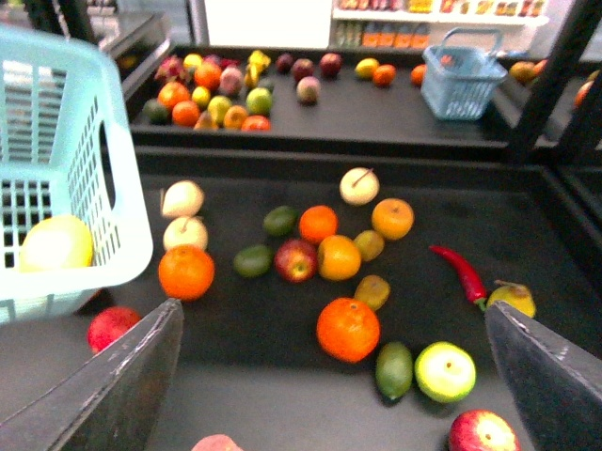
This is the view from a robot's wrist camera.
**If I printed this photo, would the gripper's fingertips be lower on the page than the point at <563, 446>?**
No

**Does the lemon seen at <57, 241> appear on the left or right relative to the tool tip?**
Left

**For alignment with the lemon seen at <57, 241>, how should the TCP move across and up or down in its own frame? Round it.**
25 centimetres left, 13 centimetres down

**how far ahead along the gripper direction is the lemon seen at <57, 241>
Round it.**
24 centimetres

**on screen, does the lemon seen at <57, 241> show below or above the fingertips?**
Above

